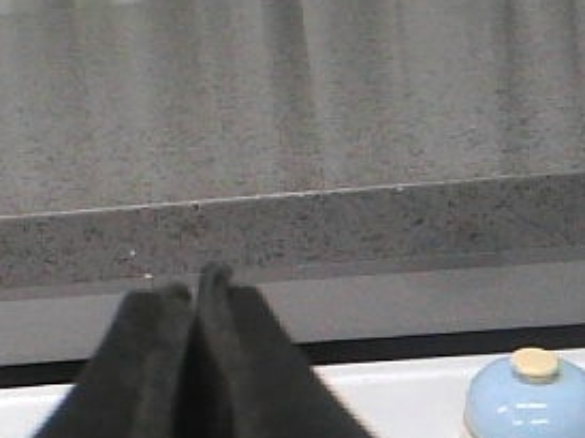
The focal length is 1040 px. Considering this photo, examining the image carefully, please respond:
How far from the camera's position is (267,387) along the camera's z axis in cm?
9.6

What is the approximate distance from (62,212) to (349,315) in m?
0.159

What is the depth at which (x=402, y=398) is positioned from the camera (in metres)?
0.527

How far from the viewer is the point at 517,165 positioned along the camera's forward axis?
1.757 feet

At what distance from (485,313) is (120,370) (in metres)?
0.477

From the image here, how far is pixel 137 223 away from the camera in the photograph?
1.712ft

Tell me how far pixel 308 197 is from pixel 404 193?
0.153 ft

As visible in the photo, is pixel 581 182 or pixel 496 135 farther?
pixel 496 135

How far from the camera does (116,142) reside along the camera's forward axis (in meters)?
0.628

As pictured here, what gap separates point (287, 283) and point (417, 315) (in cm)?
7.0

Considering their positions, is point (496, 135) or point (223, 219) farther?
point (496, 135)

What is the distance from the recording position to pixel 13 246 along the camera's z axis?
524mm

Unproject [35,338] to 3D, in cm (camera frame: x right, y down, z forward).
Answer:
(-13.6, 6.4, 55.4)

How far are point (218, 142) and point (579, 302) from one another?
21.3 cm

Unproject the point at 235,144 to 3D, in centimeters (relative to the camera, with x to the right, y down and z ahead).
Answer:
(-3.2, -4.3, 60.4)

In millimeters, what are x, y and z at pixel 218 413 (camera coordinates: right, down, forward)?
(-7, 18, 100)

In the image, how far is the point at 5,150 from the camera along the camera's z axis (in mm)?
633

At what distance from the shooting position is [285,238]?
0.527 metres

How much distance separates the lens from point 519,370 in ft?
1.518

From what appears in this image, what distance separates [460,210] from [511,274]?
49 millimetres
